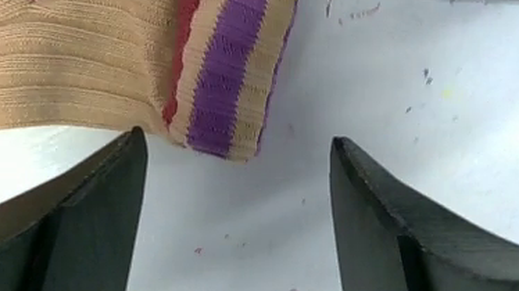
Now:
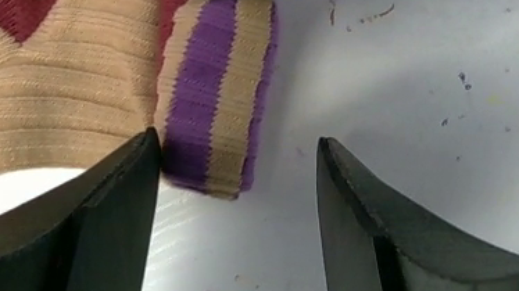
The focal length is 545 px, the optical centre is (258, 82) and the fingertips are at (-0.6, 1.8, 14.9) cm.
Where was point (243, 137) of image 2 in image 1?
[262, 110]
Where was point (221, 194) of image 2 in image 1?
[238, 159]
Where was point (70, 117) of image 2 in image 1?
[79, 76]
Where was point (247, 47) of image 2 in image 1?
[272, 28]
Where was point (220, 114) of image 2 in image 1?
[245, 88]
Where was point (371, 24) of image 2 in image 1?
[358, 19]
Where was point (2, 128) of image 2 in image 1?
[12, 84]
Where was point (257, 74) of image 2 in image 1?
[277, 52]
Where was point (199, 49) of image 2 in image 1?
[228, 25]
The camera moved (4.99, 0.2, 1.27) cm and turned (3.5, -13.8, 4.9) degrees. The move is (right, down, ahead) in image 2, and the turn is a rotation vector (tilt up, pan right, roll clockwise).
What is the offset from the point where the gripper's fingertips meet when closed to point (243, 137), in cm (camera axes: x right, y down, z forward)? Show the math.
Match in image 1: (262, 110)
Lens distortion: small
Without the rotation = (262, 110) rotated by (-3.5, 13.8, -4.9) degrees = (400, 139)
Parallax in x = 400 - 243 = 157 px
Pixels from centre = 400 - 258 = 142 px
Depth = (focal length * move right - pixels from centre * move ahead) / parallax = (545 * 4.99 - 142 * 1.27) / 157 = (2719.55 - 180.34) / 157 = 2539.21 / 157 = 16.2 cm
Right of the camera = (x - centre x) * depth / focal length = (243 - 258) * 16.2 / 545 = -0.4 cm
Down from the camera = (y - centre y) * depth / focal length = (137 - 82) * 16.2 / 545 = 1.6 cm
From the fingertips = (right, down, depth) - fingertips = (-0.4, 1.6, 16.2) - (-0.6, 1.8, 14.9) = (0.2, -0.2, 1.3) cm
Would the fingertips close on that exact spot? maybe
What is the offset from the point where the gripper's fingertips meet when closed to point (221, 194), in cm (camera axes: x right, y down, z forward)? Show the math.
Match in image 1: (238, 159)
Lens distortion: small
Without the rotation = (238, 159) rotated by (-3.5, 13.8, -4.9) degrees = (380, 191)
Parallax in x = 380 - 221 = 159 px
Pixels from centre = 380 - 258 = 122 px
Depth = (focal length * move right - pixels from centre * move ahead) / parallax = (545 * 4.99 - 122 * 1.27) / 159 = (2719.55 - 154.94) / 159 = 2564.61 / 159 = 16.1 cm
Right of the camera = (x - centre x) * depth / focal length = (221 - 258) * 16.1 / 545 = -1.1 cm
Down from the camera = (y - centre y) * depth / focal length = (194 - 82) * 16.1 / 545 = 3.3 cm
From the fingertips = (right, down, depth) - fingertips = (-1.1, 3.3, 16.1) - (-0.6, 1.8, 14.9) = (-0.5, 1.5, 1.2) cm
Would the fingertips close on that exact spot? no
